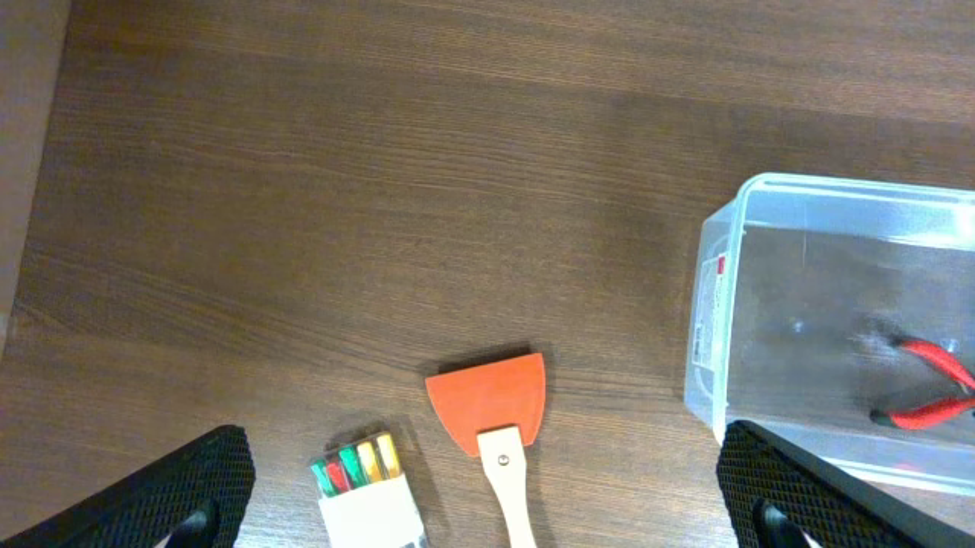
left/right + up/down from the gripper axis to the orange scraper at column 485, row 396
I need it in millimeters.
3 to the left / 195 down
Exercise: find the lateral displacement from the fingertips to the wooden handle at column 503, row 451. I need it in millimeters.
11 to the right
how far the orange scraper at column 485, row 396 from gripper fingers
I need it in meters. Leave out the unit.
0.317
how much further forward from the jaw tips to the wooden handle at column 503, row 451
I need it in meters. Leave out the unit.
0.224
